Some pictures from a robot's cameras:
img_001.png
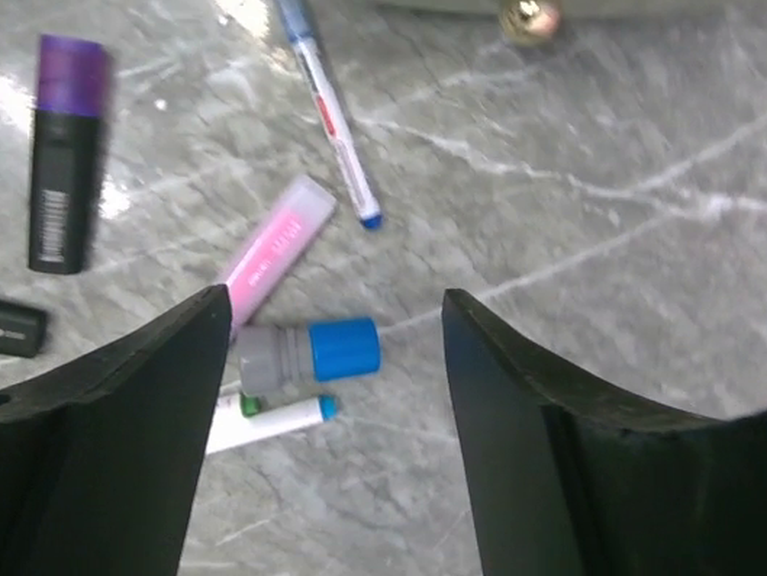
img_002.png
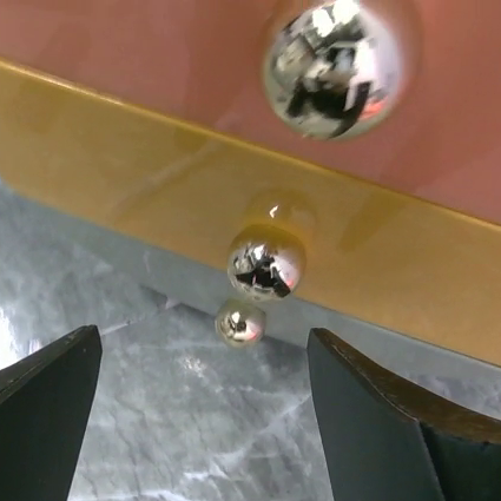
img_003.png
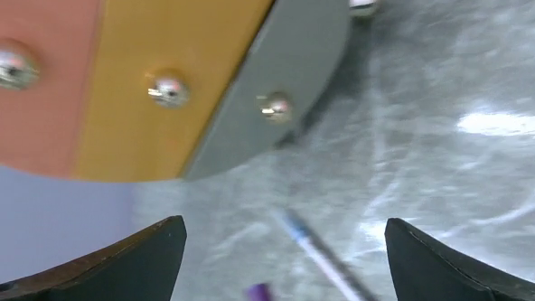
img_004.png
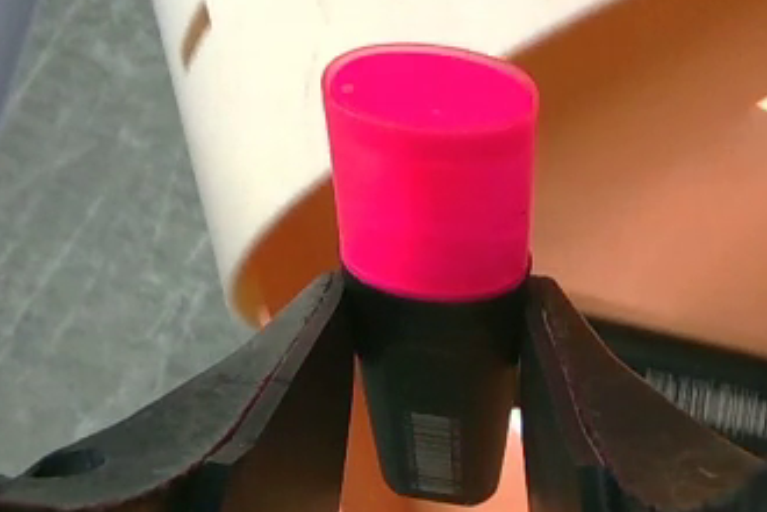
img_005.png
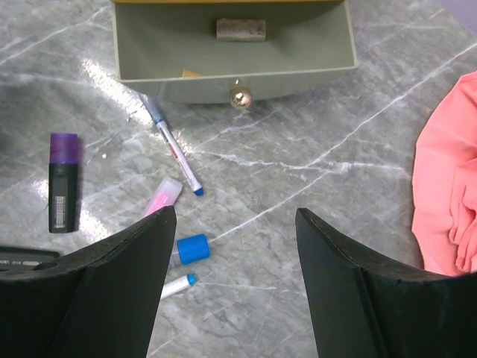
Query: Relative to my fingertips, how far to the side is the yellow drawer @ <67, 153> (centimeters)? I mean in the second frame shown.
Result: left by 4.0 centimeters
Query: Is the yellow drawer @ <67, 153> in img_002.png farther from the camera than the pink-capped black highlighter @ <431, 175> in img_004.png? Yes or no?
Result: yes
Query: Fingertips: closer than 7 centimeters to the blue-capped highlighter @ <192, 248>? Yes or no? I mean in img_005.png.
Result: no
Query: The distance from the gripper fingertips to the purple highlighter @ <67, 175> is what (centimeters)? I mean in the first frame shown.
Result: around 16.4 centimeters
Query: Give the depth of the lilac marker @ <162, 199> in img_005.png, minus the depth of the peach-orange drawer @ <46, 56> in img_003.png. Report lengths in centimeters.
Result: 14.4 centimeters
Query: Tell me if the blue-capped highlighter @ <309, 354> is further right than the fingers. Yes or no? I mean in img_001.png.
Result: no
